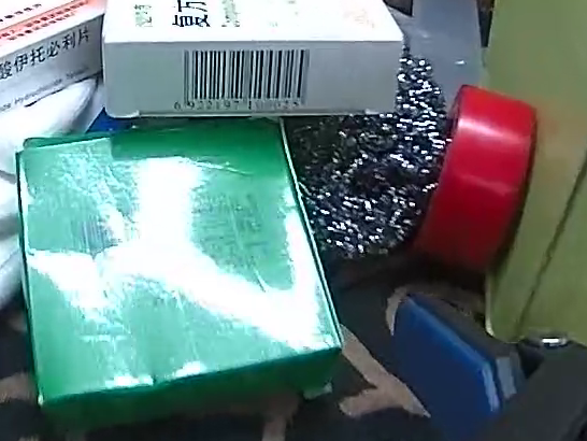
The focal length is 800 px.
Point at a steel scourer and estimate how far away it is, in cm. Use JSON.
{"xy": [362, 175], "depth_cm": 18.5}
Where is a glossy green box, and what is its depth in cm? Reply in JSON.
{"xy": [174, 256], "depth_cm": 15.9}
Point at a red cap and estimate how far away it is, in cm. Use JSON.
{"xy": [486, 175], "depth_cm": 17.8}
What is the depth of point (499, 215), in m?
0.178
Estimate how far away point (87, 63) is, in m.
0.222
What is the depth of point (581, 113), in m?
0.143
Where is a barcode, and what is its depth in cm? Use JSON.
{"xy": [245, 74], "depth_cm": 17.1}
